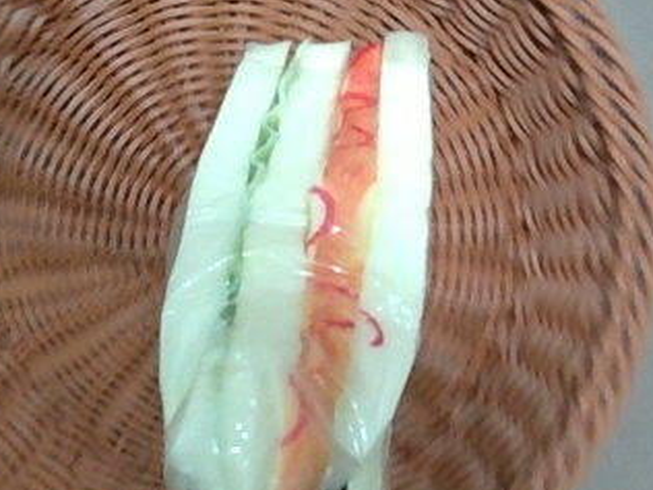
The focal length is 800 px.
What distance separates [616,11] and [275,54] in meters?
0.169

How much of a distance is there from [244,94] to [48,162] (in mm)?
151

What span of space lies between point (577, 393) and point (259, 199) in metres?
0.157

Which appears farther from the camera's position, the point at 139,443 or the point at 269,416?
the point at 139,443

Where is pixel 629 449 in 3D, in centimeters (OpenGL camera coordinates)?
(12.5, -8.4, -33.0)

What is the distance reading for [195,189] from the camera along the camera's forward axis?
0.175 meters

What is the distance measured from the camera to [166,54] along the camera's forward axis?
306 mm

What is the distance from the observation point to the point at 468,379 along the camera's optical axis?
0.312 metres

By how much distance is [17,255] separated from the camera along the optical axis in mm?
320

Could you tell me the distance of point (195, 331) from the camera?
5.95 inches

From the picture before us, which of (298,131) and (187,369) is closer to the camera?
(187,369)

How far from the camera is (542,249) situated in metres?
0.298

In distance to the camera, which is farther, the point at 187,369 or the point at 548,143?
the point at 548,143

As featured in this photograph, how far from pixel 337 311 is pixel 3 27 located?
0.216 m

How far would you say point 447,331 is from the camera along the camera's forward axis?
1.020 ft

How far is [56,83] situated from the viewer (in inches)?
12.29

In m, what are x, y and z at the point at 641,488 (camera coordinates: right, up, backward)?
(0.130, -0.101, -0.332)

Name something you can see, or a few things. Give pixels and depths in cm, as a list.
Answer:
- round reddish-brown wicker basket (5, 187): 31.8 cm
- sandwich (302, 311): 15.2 cm
